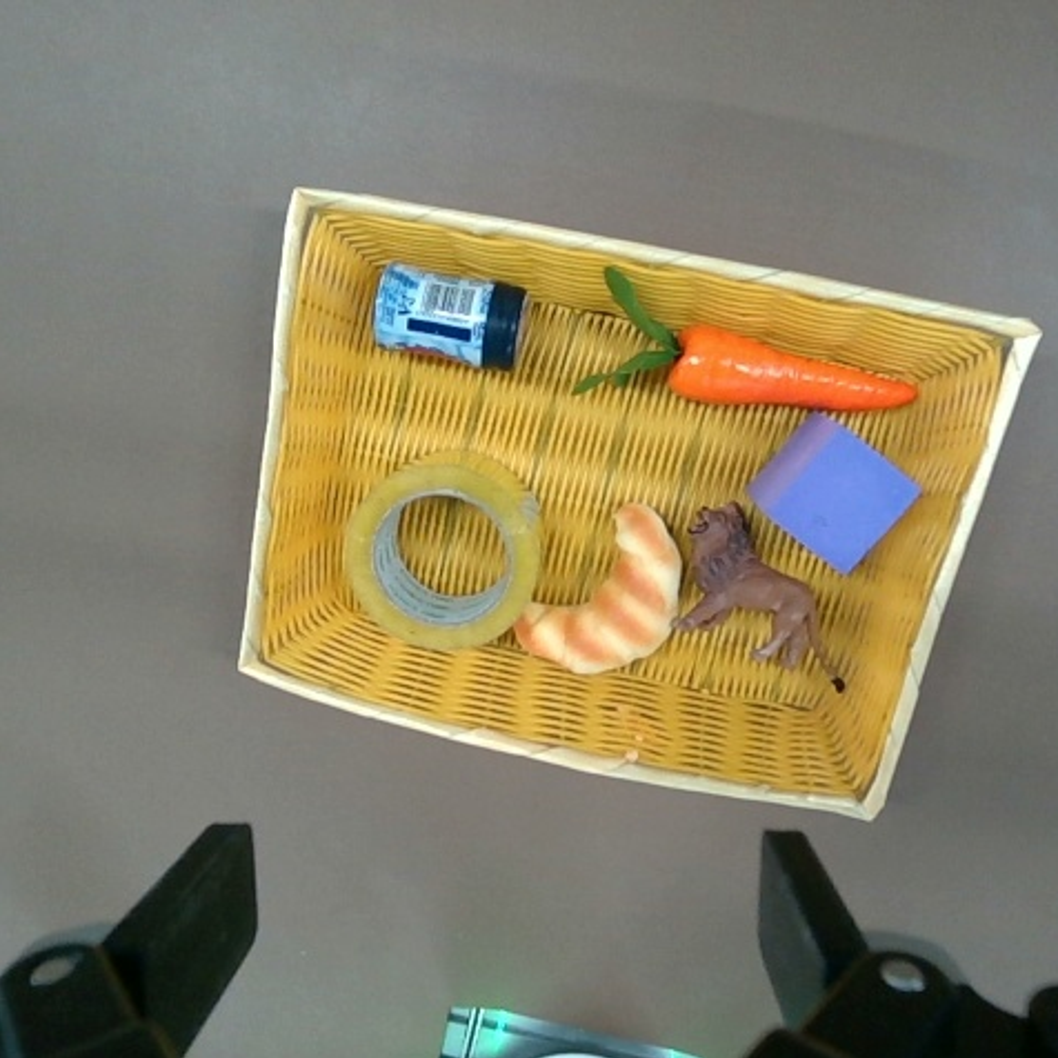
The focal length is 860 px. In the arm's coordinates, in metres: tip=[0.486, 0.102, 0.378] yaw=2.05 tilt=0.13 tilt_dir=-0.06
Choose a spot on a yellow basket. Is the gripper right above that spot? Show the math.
Yellow basket: pixel (696, 716)
Where the gripper would land: (587, 499)
Gap right in the image ~ 0.068 m
Gap up in the image ~ -0.134 m
Image right, in the arm's axes = (cos(yaw), sin(yaw)) = (cos(2.05), sin(2.05)) = (-0.461, 0.887)
Image up, in the arm's axes = (-sin(yaw), cos(yaw)) = (-0.887, -0.461)
Move = gap right * image right + gap up * image up = 0.068 * (-0.461, 0.887) + (-0.134) * (-0.887, -0.461) = (0.088, 0.122) m
Target = tip + move = (0.486, 0.102) + (0.088, 0.122) = (0.574, 0.224) m
Length of the move = sqrt(0.088**2 + 0.122**2) = 0.150 m
Lined up (within 0.02 m)? 0.150 >= 0.02, so no
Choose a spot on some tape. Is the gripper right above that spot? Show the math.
Tape: pixel (416, 612)
Where the gripper would land: (587, 499)
Gap right in the image ~ -0.100 m
Gap up in the image ~ -0.061 m
Image right, in the arm's axes = (cos(yaw), sin(yaw)) = (cos(2.05), sin(2.05)) = (-0.461, 0.887)
Image up, in the arm's axes = (-sin(yaw), cos(yaw)) = (-0.887, -0.461)
Move = gap right * image right + gap up * image up = -0.100 * (-0.461, 0.887) + (-0.061) * (-0.887, -0.461) = (0.100, -0.061) m
Target = tip + move = (0.486, 0.102) + (0.100, -0.061) = (0.586, 0.041) m
Length of the move = sqrt(0.100**2 + (-0.061)**2) = 0.117 m
Lined up (within 0.02 m)? 0.117 >= 0.02, so no
